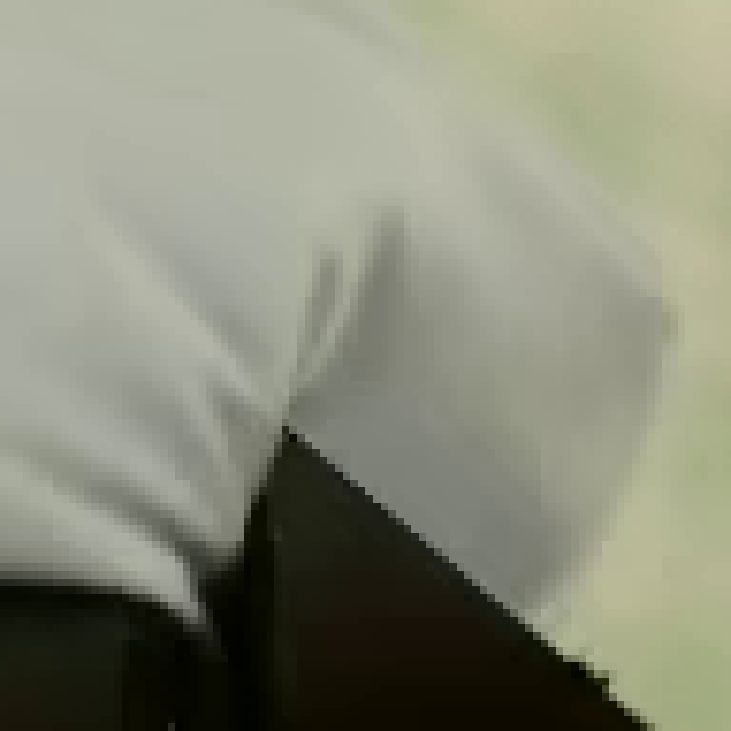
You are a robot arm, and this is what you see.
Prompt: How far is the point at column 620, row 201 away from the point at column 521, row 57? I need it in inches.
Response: Around 2 in

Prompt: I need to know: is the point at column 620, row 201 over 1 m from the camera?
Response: No

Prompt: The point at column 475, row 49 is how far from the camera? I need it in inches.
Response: Around 20 in

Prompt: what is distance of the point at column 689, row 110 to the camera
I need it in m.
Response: Around 0.56 m

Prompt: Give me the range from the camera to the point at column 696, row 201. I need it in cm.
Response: Around 56 cm

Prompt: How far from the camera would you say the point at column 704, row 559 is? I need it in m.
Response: Around 0.58 m

